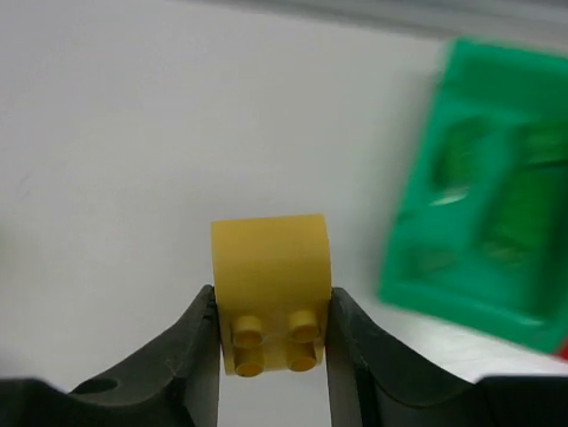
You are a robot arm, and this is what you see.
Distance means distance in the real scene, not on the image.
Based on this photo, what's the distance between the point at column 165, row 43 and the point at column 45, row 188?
7.2 inches

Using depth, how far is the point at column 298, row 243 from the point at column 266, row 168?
10.7 inches

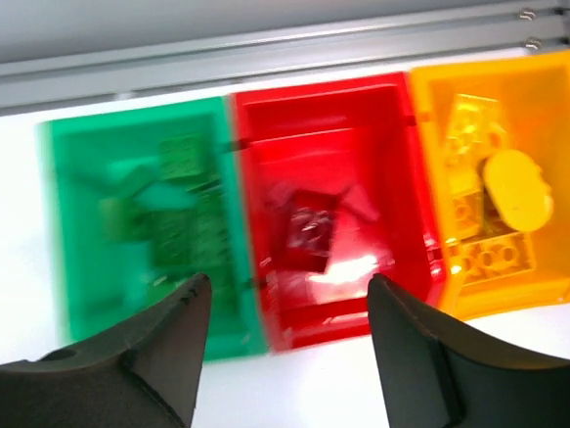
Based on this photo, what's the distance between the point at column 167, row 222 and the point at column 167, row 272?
1.5 inches

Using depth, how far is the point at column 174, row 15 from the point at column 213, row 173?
6.0 inches

